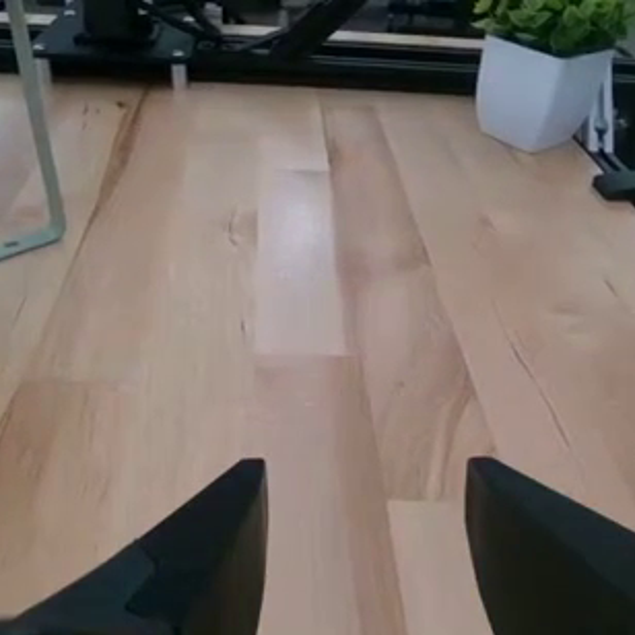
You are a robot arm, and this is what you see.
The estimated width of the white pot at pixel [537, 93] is 8.3 centimeters.
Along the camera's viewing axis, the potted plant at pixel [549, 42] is 43.0 centimeters out.
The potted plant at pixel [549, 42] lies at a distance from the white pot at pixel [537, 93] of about 3.2 centimeters.
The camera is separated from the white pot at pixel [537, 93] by 44.9 centimeters.
